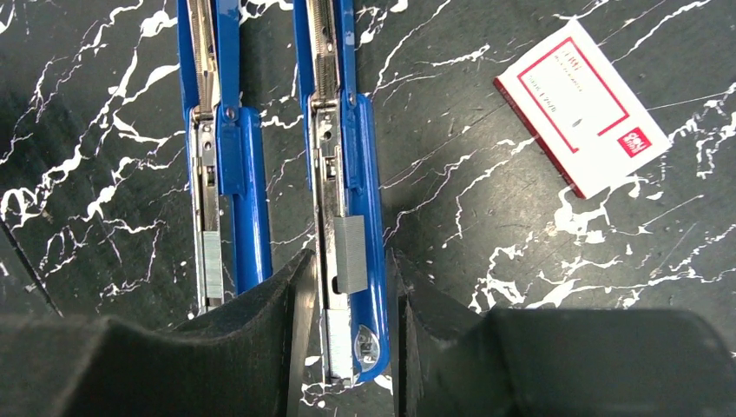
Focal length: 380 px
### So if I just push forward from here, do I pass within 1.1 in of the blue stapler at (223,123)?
No.

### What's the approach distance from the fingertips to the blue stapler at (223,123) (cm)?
7.3 cm.

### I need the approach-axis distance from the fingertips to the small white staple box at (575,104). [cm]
5.5 cm along the approach axis.

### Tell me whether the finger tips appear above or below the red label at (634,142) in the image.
In the image, the finger tips are below the red label at (634,142).

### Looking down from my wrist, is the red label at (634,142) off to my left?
No.

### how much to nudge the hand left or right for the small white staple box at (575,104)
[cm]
9.8 cm right to line up with the small white staple box at (575,104).

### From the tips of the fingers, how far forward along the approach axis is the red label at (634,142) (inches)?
1.6 in or so.

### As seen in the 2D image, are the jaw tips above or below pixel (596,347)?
In the 2D image, the jaw tips are above pixel (596,347).

